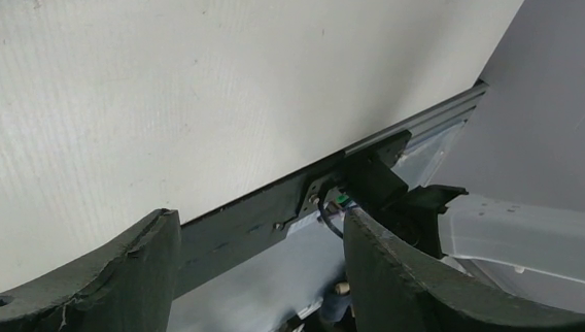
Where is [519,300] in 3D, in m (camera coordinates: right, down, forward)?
(0.039, 0.023, 0.079)

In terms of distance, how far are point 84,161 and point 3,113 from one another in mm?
65

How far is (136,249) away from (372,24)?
13.36 inches

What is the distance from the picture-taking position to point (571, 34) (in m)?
0.620

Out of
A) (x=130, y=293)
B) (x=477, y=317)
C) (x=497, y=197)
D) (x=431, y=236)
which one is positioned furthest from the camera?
(x=497, y=197)

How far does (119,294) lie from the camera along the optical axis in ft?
0.288

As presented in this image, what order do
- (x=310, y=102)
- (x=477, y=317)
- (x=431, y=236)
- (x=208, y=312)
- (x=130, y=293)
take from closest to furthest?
(x=477, y=317)
(x=130, y=293)
(x=310, y=102)
(x=431, y=236)
(x=208, y=312)

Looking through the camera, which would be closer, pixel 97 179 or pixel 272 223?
pixel 97 179

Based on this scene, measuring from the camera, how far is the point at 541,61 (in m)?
0.662

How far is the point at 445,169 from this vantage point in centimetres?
86.3

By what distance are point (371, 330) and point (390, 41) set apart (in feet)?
1.197

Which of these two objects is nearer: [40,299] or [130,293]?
[40,299]

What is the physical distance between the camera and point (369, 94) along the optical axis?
1.565 feet

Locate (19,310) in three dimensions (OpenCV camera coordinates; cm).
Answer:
(-4.0, 2.1, 6.3)

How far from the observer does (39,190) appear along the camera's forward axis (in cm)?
26.6

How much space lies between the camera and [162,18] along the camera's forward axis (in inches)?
9.63

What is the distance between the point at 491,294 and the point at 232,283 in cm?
53.2

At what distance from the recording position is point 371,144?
57.5cm

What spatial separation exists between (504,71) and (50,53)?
26.57 inches

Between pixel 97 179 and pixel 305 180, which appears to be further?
pixel 305 180

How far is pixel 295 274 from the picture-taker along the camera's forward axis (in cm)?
74.5

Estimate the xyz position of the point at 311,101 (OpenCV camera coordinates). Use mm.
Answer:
(17, -59, 409)

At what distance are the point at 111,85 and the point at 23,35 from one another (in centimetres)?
5.9
